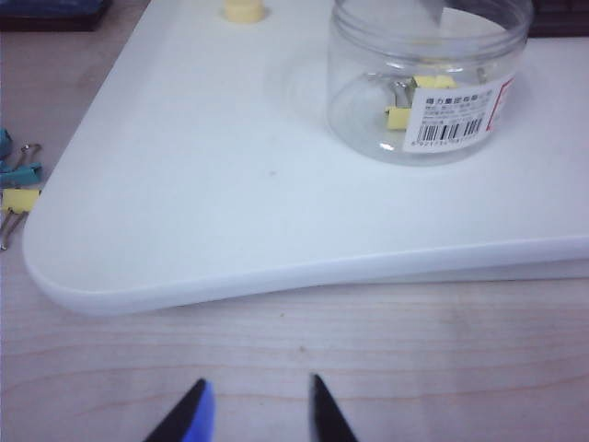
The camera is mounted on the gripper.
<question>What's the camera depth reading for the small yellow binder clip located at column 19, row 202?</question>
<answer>Roughly 282 millimeters.</answer>
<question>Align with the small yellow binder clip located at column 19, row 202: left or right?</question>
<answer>Left.</answer>
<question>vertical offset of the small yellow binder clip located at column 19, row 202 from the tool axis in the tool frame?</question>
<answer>Down: 45 millimeters.</answer>
